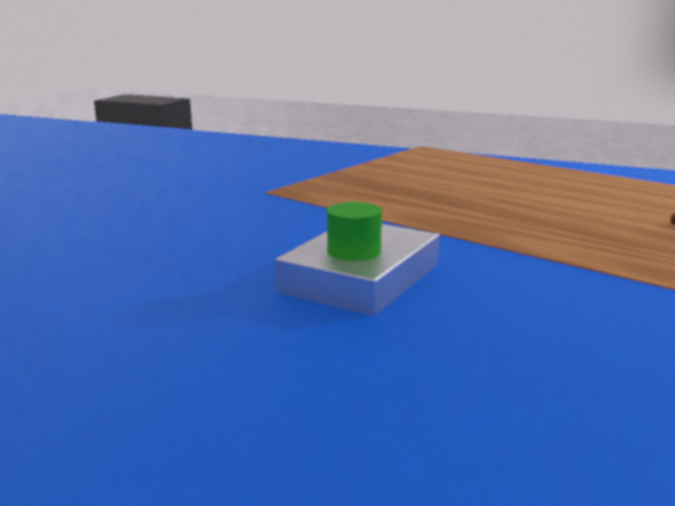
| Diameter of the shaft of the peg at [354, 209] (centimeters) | 2.9 |
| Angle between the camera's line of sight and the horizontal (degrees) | 20 |
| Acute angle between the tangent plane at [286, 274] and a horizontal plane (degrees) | 90 |
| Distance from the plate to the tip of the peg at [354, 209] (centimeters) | 2.3 |
